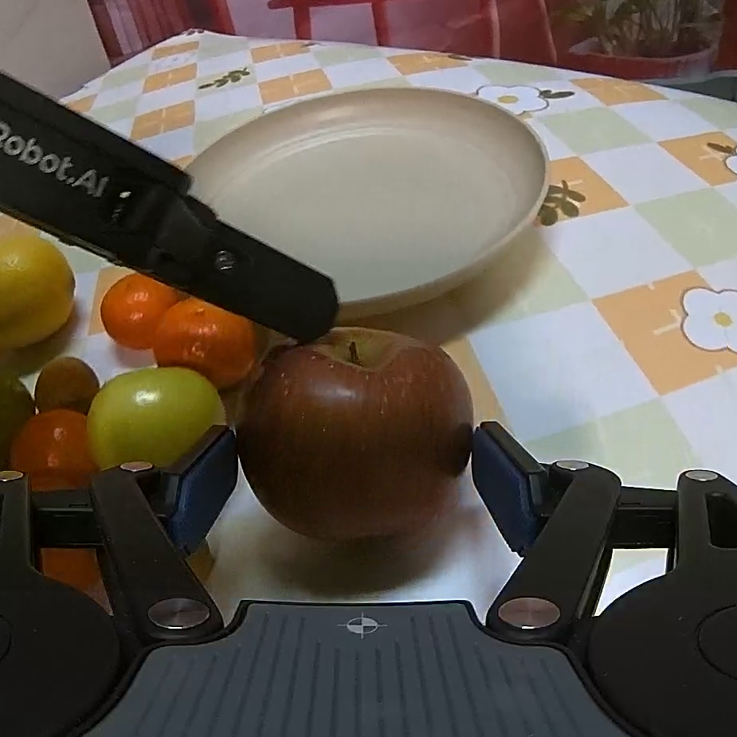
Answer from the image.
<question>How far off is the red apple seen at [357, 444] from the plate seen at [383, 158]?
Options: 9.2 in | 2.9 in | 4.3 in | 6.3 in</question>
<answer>9.2 in</answer>
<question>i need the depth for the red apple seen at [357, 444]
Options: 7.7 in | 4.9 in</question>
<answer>4.9 in</answer>
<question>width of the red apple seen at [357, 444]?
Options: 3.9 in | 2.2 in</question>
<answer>2.2 in</answer>
